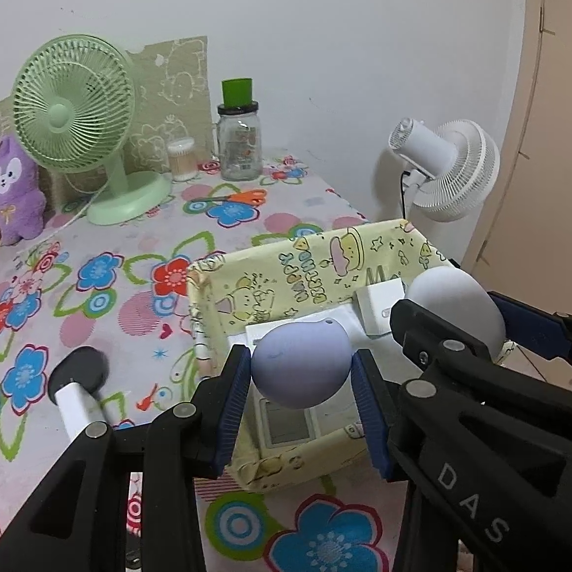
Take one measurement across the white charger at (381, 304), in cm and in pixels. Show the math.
Physical size ≈ 4.6 cm
Edge pixels: (375, 283), (389, 332)
Size in pixels = √((389 − 375)² + (332 − 283)²) = 51 px
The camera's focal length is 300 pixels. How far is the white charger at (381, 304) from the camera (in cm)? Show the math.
Distance from the camera = focal length × physical size / size in pixels = 300 × 4.6 / 51 = 27.1 cm
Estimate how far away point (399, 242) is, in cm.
26.8
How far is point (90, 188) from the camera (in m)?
0.52
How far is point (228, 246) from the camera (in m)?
0.39
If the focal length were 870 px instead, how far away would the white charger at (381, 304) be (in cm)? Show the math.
Distance from the camera = focal length × physical size / size in pixels = 870 × 4.6 / 51 = 78.5 cm
